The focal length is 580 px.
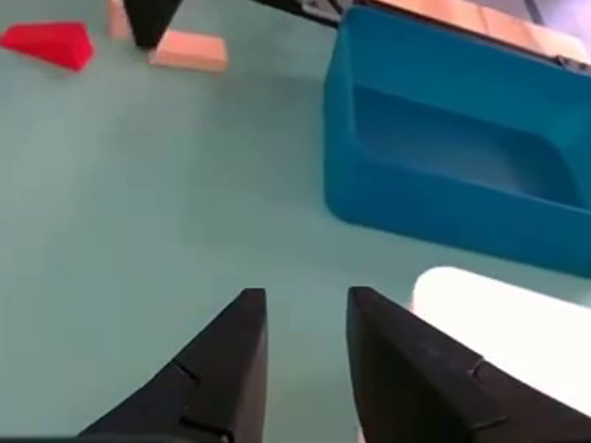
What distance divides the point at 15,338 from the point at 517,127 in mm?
460

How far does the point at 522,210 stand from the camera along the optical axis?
1.243 feet

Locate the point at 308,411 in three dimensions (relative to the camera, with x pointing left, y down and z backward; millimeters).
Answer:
(-6, 99, -302)

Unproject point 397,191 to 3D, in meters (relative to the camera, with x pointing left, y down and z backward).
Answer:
(-0.064, -0.019, -0.372)

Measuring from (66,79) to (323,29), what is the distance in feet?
0.84

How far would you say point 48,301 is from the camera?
29.4 centimetres

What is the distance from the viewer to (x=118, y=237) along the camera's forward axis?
1.093ft

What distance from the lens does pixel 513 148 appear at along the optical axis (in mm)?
524

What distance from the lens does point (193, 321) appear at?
31.4 centimetres

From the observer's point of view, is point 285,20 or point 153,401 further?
point 285,20

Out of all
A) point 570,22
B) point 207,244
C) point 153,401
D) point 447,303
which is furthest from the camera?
point 570,22

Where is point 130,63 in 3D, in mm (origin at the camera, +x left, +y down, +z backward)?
(127, -122, -438)

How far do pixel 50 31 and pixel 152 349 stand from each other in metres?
0.26

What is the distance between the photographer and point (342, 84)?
0.40m

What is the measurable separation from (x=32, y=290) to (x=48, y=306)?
0.51 inches

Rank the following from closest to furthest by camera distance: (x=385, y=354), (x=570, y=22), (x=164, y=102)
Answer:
(x=385, y=354), (x=164, y=102), (x=570, y=22)

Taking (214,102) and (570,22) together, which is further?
(570,22)

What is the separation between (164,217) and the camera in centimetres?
35.3

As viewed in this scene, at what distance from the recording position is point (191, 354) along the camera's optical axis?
0.08 meters

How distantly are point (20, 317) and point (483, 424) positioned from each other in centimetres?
27.5

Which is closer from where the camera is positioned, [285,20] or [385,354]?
[385,354]

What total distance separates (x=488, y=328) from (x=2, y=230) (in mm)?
269

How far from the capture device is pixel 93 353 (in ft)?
0.93
